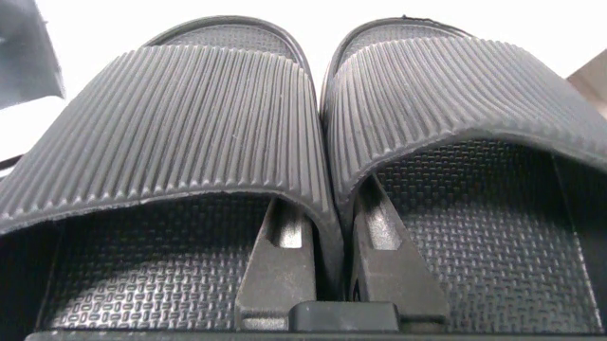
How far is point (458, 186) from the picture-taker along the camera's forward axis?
128 mm

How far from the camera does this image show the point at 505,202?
4.98 inches

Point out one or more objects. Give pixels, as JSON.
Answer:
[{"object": "black slippers", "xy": [229, 123]}]

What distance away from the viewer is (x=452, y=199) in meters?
0.126
